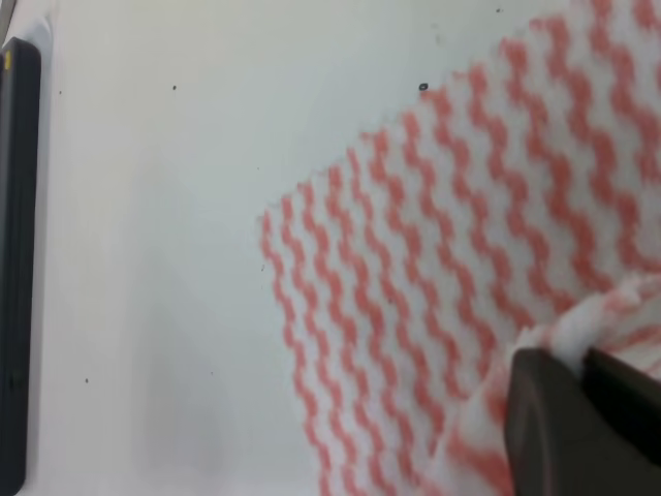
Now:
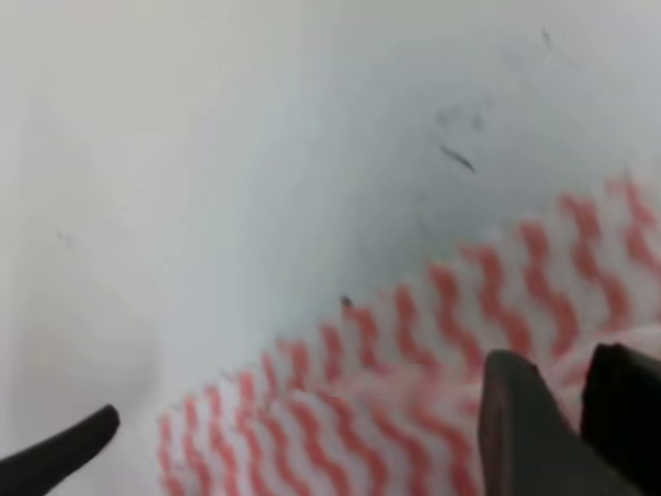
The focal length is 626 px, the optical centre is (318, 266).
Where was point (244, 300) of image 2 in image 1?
[331, 104]
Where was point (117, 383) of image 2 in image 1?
[223, 196]
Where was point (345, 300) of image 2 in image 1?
[423, 86]
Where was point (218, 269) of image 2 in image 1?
[307, 81]
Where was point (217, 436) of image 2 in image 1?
[311, 222]
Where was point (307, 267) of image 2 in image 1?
[388, 63]
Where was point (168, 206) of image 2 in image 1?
[261, 34]
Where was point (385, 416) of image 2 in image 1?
[458, 178]
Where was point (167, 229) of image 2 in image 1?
[261, 56]
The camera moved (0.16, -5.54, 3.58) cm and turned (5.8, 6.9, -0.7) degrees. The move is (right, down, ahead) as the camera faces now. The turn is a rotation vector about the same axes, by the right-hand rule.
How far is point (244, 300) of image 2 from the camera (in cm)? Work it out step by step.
Same point in image 1: (331, 104)
Lens distortion: small
Without the rotation = (331, 104) rotated by (-5.8, -6.9, 0.7) degrees = (257, 169)
Disparity in y = 169 − 300 = -131 px
Pixels from centre = 169 − 266 = -97 px
Depth = (focal length × move down − pixels from centre × move ahead) ÷ disparity = (626 × (-5.54) − (-97) × 3.58) ÷ (-131) = (-3468.04 − (-347.26)) ÷ (-131) = -3120.78 ÷ (-131) = 23.8 cm
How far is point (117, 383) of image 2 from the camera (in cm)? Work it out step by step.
Same point in image 1: (223, 196)
Lens distortion: small
Without the rotation = (223, 196) rotated by (-5.8, -6.9, 0.7) degrees = (145, 257)
Disparity in y = 257 − 383 = -126 px
Pixels from centre = 257 − 266 = -9 px
Depth = (focal length × move down − pixels from centre × move ahead) ÷ disparity = (626 × (-5.54) − (-9) × 3.58) ÷ (-126) = (-3468.04 − (-32.22)) ÷ (-126) = -3435.82 ÷ (-126) = 27.3 cm
